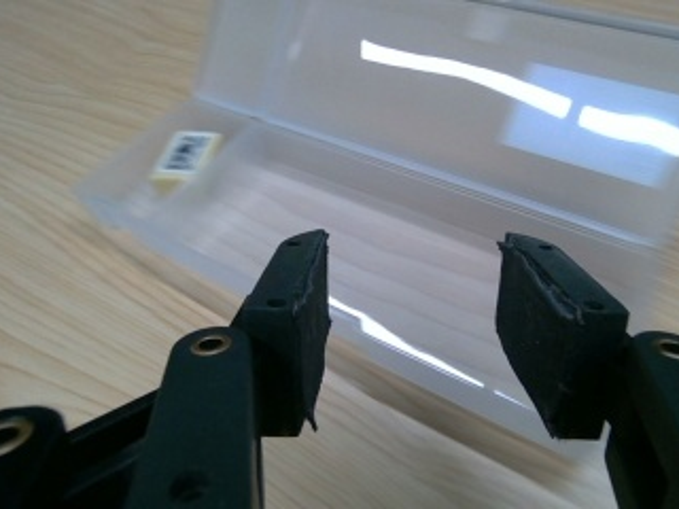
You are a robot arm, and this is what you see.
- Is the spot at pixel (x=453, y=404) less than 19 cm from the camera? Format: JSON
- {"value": true}
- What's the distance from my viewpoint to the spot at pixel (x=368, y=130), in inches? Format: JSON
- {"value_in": 7.8}
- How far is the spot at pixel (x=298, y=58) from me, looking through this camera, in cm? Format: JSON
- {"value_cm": 20.8}
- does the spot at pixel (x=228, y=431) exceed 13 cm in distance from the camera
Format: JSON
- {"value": false}
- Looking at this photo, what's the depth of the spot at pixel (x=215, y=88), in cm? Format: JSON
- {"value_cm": 22.7}
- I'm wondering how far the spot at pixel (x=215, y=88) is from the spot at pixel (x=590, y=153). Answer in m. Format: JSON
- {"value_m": 0.170}
